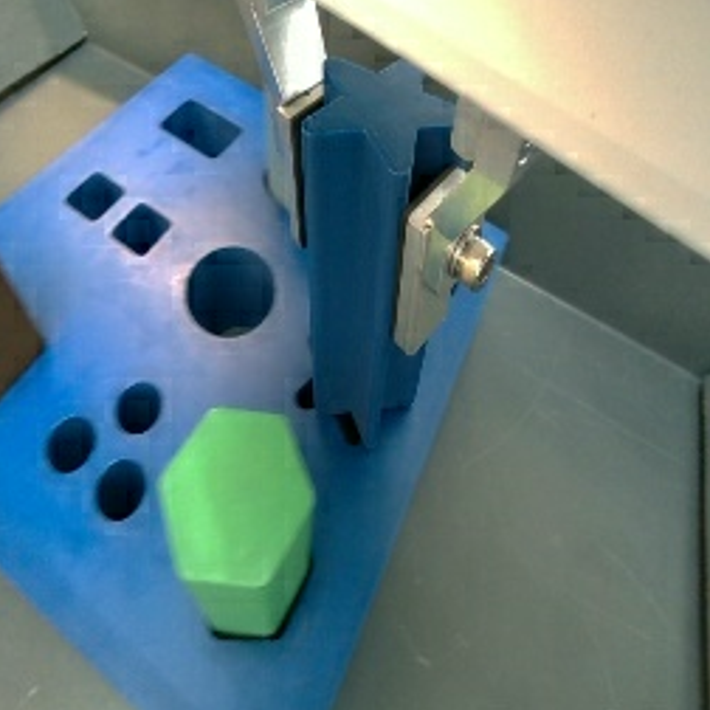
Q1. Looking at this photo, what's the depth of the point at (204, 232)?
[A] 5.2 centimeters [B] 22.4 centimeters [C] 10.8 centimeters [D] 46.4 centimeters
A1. [B] 22.4 centimeters

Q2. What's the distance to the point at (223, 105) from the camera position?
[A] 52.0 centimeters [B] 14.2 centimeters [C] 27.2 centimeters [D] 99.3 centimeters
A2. [C] 27.2 centimeters

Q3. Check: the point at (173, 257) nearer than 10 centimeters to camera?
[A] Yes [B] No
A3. [B] No

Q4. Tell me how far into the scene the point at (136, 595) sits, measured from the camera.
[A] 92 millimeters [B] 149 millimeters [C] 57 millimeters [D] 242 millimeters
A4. [B] 149 millimeters

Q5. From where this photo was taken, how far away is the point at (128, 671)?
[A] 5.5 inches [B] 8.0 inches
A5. [A] 5.5 inches

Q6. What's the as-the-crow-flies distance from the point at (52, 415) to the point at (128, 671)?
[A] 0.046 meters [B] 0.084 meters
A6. [B] 0.084 meters

